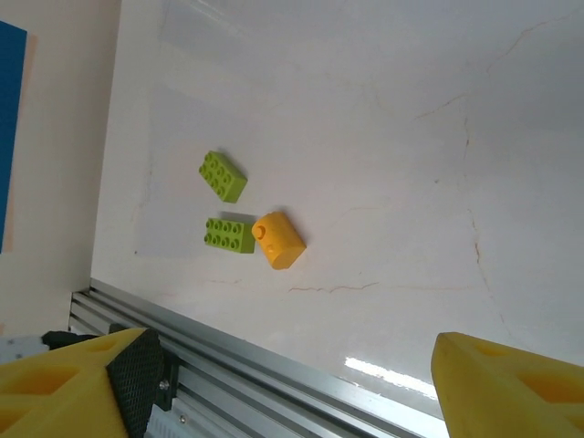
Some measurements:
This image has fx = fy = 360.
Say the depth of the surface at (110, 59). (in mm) About 776 mm.
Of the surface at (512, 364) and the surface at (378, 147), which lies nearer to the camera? The surface at (512, 364).
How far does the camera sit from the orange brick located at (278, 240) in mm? About 326 mm.
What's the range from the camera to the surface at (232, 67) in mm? About 439 mm.
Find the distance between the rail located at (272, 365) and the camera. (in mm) About 358 mm.
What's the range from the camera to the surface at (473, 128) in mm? About 247 mm.
